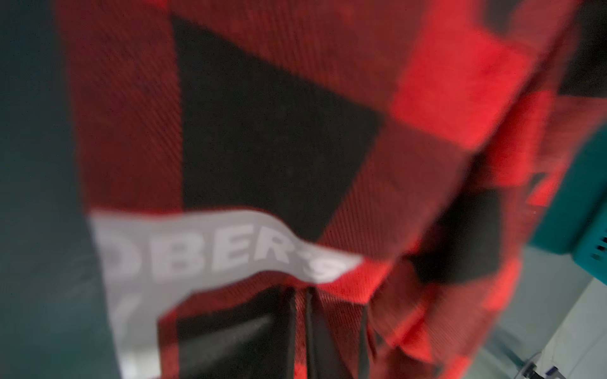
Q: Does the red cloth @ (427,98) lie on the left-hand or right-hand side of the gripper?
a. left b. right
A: b.
